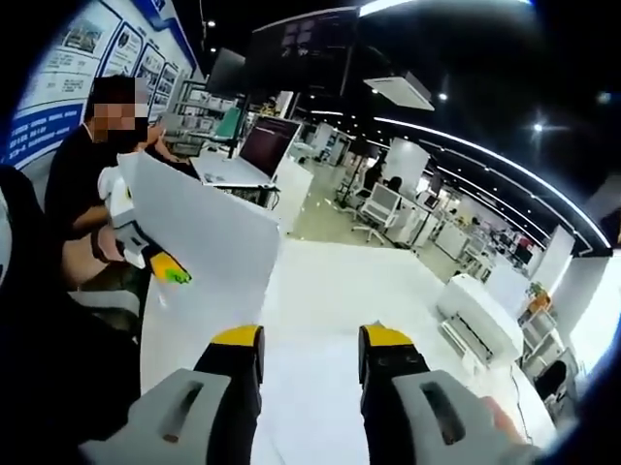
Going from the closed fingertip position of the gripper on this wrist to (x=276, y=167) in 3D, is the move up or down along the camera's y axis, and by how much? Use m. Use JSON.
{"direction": "up", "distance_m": 0.290}

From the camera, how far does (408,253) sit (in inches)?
41.58

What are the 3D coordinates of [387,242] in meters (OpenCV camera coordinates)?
(1.355, 0.133, 3.437)

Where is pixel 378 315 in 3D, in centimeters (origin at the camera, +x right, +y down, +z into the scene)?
(18.8, 22.2, 51.3)

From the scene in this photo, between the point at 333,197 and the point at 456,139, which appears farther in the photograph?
the point at 333,197

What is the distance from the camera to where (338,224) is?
135.55 inches

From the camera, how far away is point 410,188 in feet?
18.470

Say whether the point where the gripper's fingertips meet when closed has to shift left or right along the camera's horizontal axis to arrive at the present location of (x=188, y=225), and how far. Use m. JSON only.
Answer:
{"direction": "left", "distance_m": 0.115}

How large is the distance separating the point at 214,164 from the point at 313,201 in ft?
11.222

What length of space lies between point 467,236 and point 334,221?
362.1cm

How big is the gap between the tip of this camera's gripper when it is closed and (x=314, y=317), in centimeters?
33.3

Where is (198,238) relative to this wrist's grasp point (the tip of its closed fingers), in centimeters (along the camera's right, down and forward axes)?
(-10.5, -5.2, 2.5)

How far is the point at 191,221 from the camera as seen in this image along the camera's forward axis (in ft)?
0.487

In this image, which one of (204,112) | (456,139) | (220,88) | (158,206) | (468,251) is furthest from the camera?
(468,251)

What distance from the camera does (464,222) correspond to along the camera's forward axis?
15.211ft

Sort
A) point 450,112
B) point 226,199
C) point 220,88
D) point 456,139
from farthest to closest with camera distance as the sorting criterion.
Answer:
1. point 456,139
2. point 450,112
3. point 220,88
4. point 226,199

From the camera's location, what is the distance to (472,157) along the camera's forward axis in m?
3.740

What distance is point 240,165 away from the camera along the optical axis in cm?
77.2

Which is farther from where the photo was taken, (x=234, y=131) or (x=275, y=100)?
(x=275, y=100)

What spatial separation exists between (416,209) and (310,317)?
332.4 centimetres

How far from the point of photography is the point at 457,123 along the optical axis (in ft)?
8.496

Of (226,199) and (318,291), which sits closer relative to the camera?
(226,199)

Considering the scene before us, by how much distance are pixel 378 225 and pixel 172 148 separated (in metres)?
4.344

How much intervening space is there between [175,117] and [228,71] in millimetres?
3273

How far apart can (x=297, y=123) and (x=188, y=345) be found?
27.23 inches

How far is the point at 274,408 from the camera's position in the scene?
0.731 ft

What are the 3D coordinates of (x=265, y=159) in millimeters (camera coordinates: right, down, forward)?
(-171, -286, 719)
